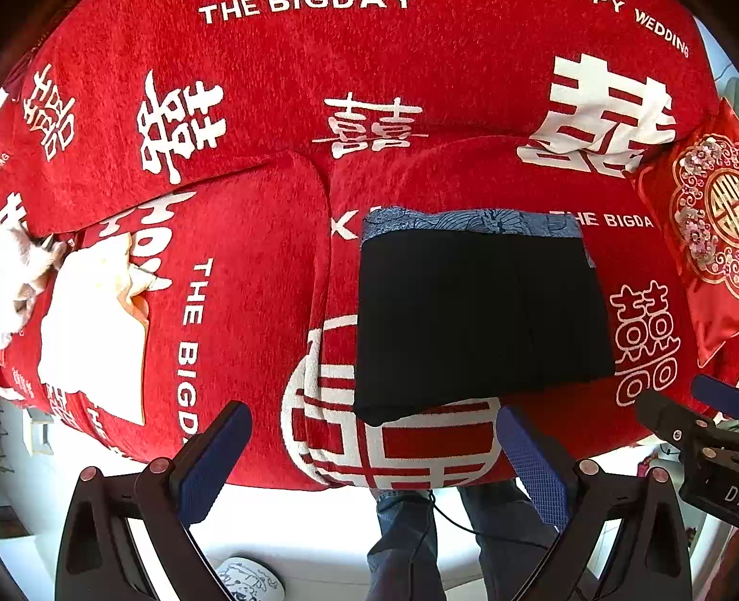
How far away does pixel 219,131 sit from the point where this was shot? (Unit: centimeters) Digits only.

38.8

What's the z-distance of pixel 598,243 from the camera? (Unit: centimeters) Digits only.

34.6

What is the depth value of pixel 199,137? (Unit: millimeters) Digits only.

383

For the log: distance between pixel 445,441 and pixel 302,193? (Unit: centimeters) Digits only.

41.6

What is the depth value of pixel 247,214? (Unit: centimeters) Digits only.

42.7

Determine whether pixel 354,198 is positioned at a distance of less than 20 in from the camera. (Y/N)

Y

